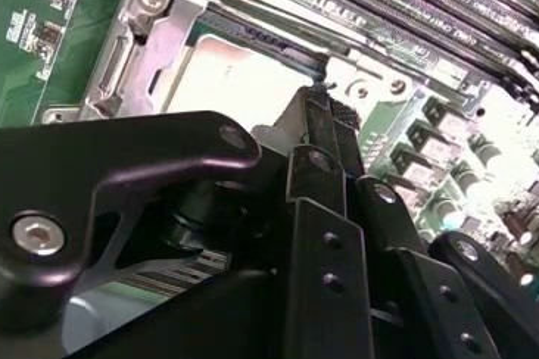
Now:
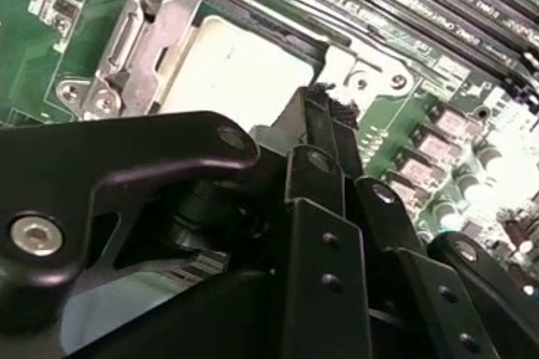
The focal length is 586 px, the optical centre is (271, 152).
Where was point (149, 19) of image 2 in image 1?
[140, 41]
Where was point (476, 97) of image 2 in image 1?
[474, 97]
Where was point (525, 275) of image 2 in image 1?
[522, 263]
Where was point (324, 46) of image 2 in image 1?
[324, 57]
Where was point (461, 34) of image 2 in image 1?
[459, 35]
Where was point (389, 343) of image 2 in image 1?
on the gripper
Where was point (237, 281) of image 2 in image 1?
on the gripper
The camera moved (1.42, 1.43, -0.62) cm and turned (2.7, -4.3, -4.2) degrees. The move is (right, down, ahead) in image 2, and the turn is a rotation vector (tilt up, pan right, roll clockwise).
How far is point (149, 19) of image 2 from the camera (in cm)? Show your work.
Same point in image 1: (140, 41)
Lens distortion: small
Without the rotation = (140, 41) rotated by (-2.7, 4.3, 4.2) degrees = (194, 63)
Shift in x = 194 - 149 = 45 px
Pixels from centre = 194 - 271 = -77 px
Depth = (focal length * move right - pixels from centre * move ahead) / shift = (586 * 1.42 - (-77) * (-0.62)) / 45 = (832.12 - 47.74) / 45 = 784.38 / 45 = 17.4 cm
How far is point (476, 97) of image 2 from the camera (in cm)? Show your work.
Same point in image 1: (474, 97)
Lens distortion: small
Without the rotation = (474, 97) rotated by (-2.7, 4.3, 4.2) degrees = (527, 141)
Shift in x = 527 - 476 = 51 px
Pixels from centre = 527 - 271 = 256 px
Depth = (focal length * move right - pixels from centre * move ahead) / shift = (586 * 1.42 - 256 * (-0.62)) / 51 = (832.12 - (-158.72)) / 51 = 990.84 / 51 = 19.4 cm
